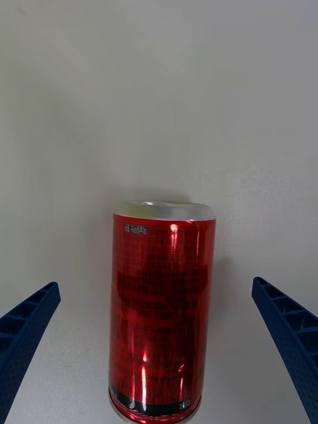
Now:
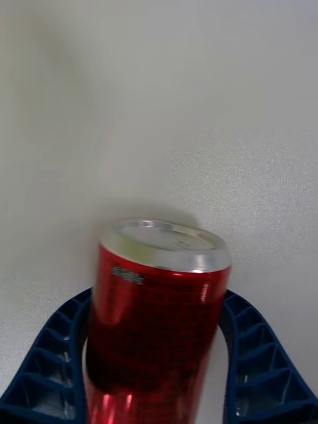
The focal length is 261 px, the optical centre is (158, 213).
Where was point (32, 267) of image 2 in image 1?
[64, 251]
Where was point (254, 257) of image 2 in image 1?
[239, 224]
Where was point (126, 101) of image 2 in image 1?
[126, 115]
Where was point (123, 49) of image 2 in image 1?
[120, 78]
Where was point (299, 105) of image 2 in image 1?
[256, 102]
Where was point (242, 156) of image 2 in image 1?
[218, 145]
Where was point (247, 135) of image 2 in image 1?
[220, 129]
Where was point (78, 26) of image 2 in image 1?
[86, 66]
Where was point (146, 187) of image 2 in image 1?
[147, 178]
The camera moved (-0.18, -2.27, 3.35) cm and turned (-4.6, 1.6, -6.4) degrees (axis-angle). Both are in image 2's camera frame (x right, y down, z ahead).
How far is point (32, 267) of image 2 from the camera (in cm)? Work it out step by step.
In image 1: (64, 251)
Lens distortion: small
With the camera's turn undone = (64, 251) rotated by (4.6, -1.6, 6.4) degrees = (54, 219)
Disparity in y = 219 - 267 = -48 px
Pixels from centre = 219 - 213 = 6 px
Depth = (focal length * move down - pixels from centre * move ahead) / disparity = (261 * (-2.27) - 6 * 3.35) / (-48) = (-592.47 - 20.1) / (-48) = -612.57 / (-48) = 12.8 cm
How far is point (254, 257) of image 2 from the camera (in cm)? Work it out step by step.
In image 1: (239, 224)
Lens distortion: small
With the camera's turn undone = (239, 224) rotated by (4.6, -1.6, 6.4) degrees = (230, 212)
Disparity in y = 212 - 257 = -45 px
Pixels from centre = 212 - 213 = -1 px
Depth = (focal length * move down - pixels from centre * move ahead) / disparity = (261 * (-2.27) - (-1) * 3.35) / (-45) = (-592.47 - (-3.35)) / (-45) = -589.12 / (-45) = 13.1 cm
